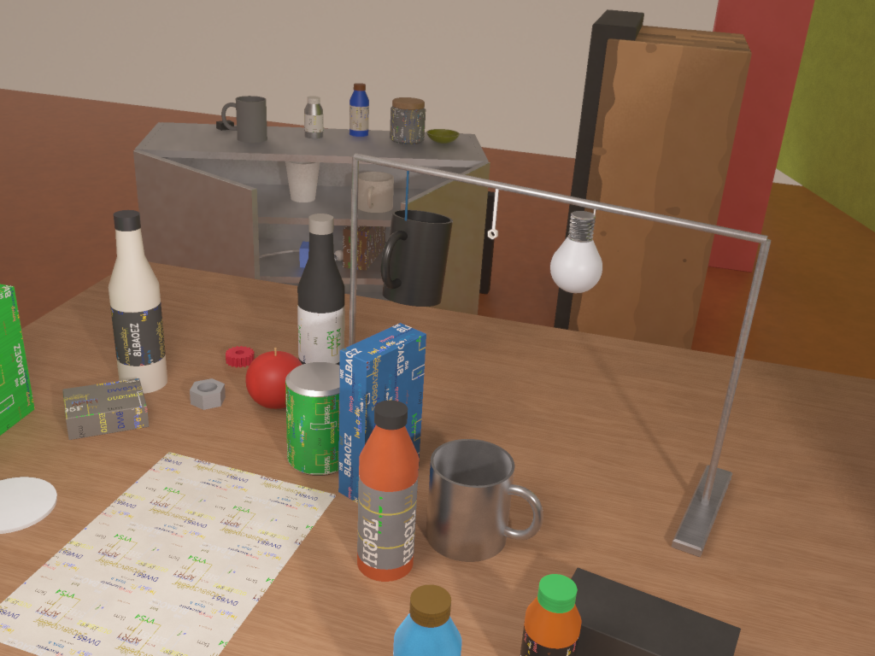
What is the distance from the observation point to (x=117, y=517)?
0.899 metres

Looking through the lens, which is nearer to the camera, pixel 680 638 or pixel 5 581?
pixel 680 638

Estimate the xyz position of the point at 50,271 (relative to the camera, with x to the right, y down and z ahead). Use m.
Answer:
(-1.427, -0.210, 3.227)

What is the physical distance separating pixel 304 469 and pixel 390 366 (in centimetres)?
17.7

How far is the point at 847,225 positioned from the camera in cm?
426.6

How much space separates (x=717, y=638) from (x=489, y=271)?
8.293ft

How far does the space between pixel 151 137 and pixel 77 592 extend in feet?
4.821

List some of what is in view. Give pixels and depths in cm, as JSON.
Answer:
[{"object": "mug", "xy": [416, 258], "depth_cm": 101.5}]

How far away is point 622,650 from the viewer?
0.729 m

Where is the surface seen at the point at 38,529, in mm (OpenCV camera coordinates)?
(-399, 202, 876)

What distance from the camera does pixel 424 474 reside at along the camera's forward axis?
0.997m

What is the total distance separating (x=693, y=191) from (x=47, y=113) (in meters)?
4.281

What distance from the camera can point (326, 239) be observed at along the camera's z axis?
107.4 cm

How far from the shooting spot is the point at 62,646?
74.4 centimetres

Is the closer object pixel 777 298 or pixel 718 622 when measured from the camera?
pixel 718 622

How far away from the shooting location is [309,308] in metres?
1.097

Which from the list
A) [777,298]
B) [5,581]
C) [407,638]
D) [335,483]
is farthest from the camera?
[777,298]

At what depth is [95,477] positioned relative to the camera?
0.958 meters
